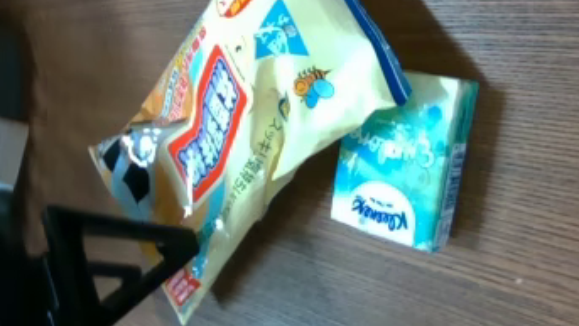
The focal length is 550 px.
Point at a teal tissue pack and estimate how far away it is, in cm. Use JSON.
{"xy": [402, 152], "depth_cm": 23.4}
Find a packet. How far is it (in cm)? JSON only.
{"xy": [281, 73], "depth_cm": 24.5}
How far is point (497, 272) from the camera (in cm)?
24.1
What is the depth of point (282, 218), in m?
0.313
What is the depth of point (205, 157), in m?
0.301
